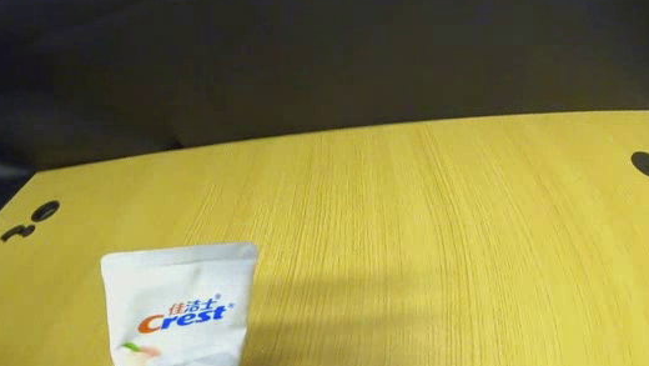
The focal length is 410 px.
> distance from the toothpaste at (184, 357) to the spot at (337, 302)? (Unit: centimetres) Just the number.
21.0
> The spot at (184, 65) farther than the spot at (91, 334) by? (Unit: centimetres) Just the number.
15.5
> Distance from the spot at (307, 34) to the spot at (273, 29)? (Unit: centimetres) Just the number.
4.0
> how much deeper in the frame is the spot at (307, 34) than the toothpaste at (184, 357)
(Unit: centimetres) Just the number.
33.6
